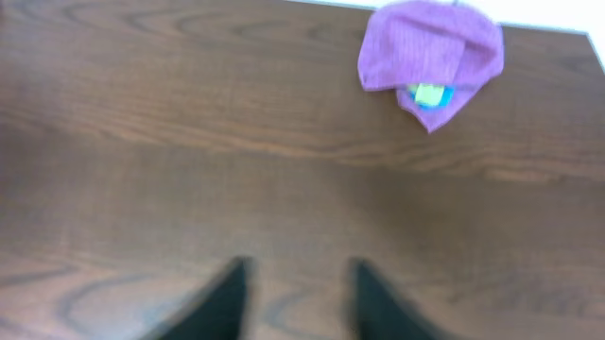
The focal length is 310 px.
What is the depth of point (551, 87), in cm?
53.3
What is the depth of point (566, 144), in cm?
48.2
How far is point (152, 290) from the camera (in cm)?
36.1
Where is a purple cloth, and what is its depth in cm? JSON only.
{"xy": [433, 43], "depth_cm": 45.6}
